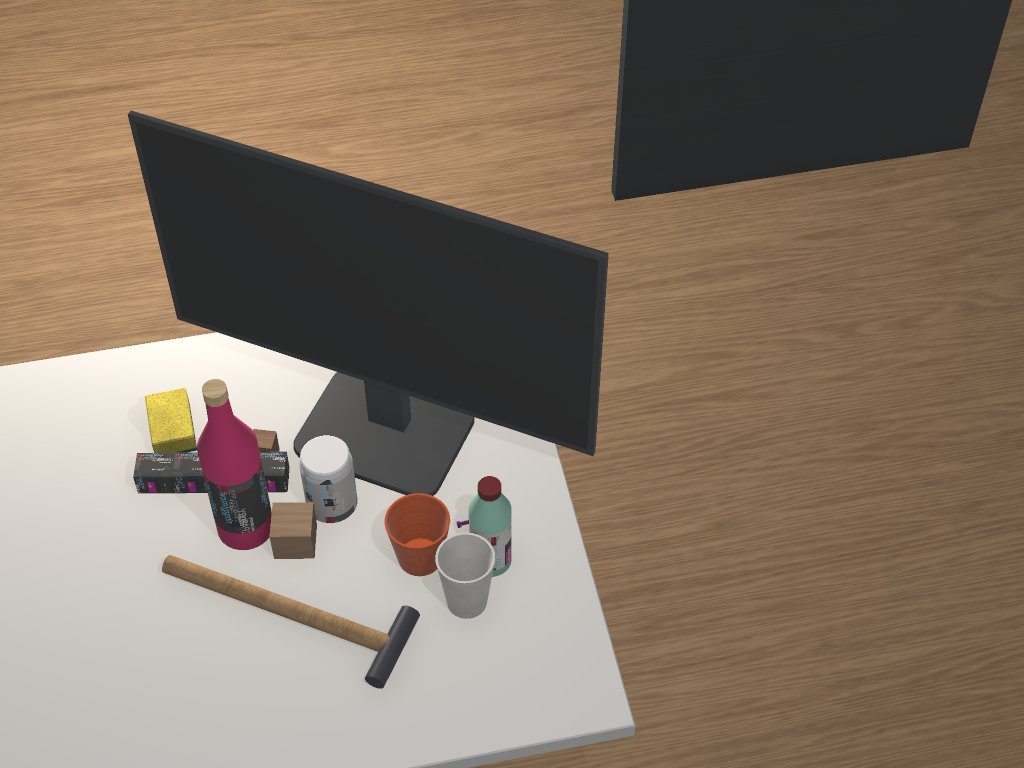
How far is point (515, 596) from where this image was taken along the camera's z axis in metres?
2.174

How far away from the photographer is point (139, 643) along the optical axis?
6.992 feet

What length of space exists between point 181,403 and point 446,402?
39.3 cm

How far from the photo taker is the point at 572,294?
1.943 metres

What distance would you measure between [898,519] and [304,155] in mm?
1478

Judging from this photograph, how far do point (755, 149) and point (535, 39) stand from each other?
2.138 ft

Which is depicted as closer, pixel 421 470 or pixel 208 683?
pixel 208 683

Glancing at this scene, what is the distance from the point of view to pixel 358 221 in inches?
78.66

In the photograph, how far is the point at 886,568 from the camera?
2931mm

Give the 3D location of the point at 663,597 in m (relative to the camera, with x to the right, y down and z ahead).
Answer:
(0.264, 0.372, 2.894)

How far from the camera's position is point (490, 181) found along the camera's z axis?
11.572 feet

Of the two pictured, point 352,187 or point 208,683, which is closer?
point 352,187

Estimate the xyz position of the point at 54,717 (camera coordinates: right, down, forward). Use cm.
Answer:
(-56.9, 41.5, 206.6)

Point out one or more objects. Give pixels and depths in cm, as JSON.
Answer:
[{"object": "hammer", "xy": [307, 615], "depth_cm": 212.9}, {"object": "monitor", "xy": [380, 301], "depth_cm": 210.1}]

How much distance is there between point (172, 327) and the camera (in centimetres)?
327.6

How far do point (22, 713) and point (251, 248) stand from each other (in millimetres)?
648

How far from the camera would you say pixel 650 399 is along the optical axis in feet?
10.382

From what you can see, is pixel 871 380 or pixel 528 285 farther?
pixel 871 380
